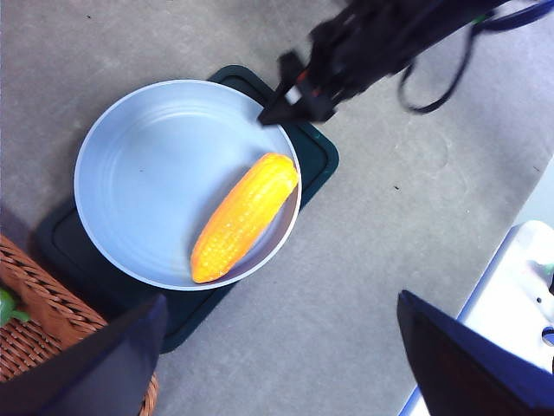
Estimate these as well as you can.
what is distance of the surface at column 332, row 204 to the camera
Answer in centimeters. 41.4 cm.
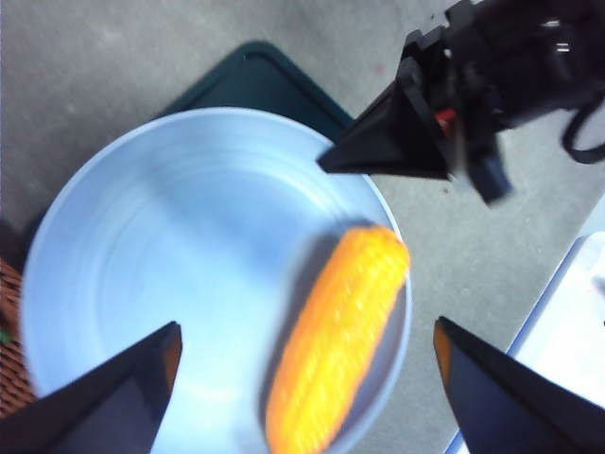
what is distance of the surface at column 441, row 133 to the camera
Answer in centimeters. 21.7 cm.
